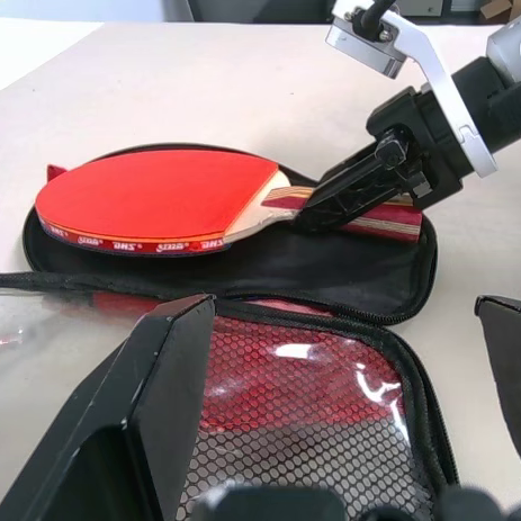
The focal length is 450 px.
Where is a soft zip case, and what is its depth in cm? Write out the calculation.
Pixel: (362, 276)
Endpoints: (30, 262), (435, 271)
Size in pixels = √((435 - 30)² + (271 - 262)²) = 405 px
True size ≈ 23.6 cm
Depth = focal length · true size / size in pixels = 450 · 23.6 / 405 = 26.2 cm
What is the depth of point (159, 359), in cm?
6.8
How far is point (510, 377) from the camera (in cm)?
8.9
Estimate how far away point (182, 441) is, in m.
0.074
